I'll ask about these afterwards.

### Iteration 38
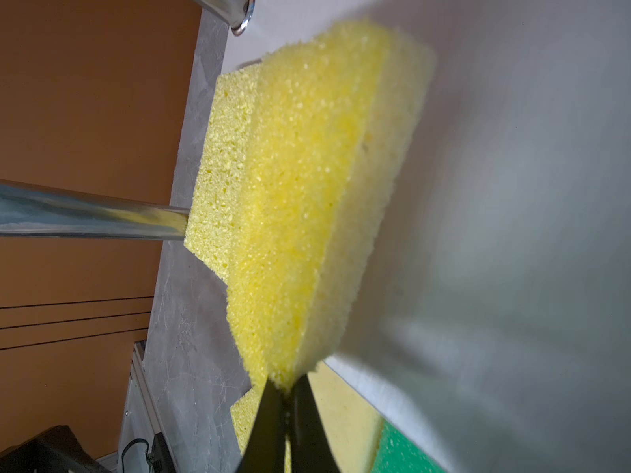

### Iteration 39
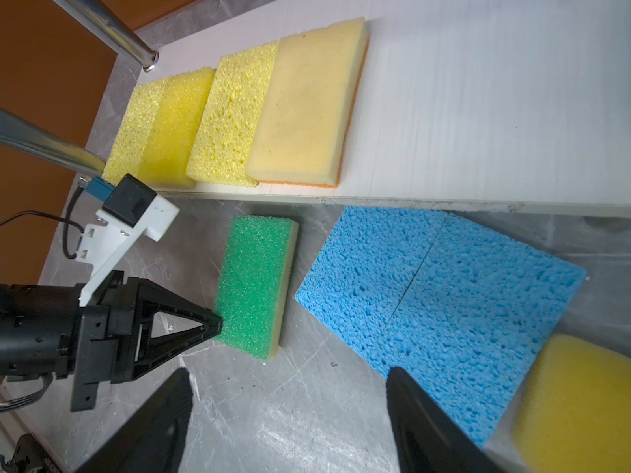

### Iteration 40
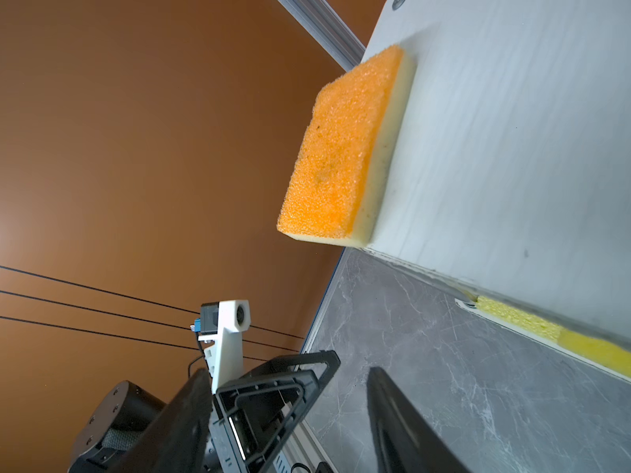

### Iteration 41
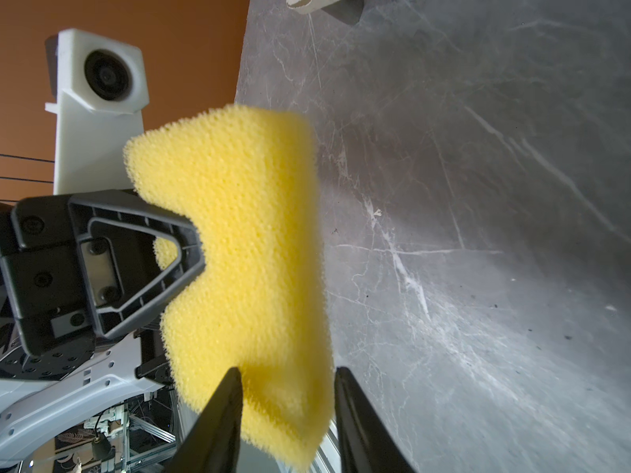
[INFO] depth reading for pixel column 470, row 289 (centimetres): 18.2
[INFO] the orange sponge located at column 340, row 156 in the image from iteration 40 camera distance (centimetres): 16.5
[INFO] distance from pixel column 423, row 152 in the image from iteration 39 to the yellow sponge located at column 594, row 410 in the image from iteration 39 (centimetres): 15.2
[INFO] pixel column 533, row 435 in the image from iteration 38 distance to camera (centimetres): 7.5
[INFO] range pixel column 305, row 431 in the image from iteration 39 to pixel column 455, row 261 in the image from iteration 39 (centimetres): 17.3
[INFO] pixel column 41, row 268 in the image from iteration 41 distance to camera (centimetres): 10.9
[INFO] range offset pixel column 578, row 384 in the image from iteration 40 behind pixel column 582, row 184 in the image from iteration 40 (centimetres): 23.5
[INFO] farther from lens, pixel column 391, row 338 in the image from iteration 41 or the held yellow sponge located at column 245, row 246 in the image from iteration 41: pixel column 391, row 338 in the image from iteration 41
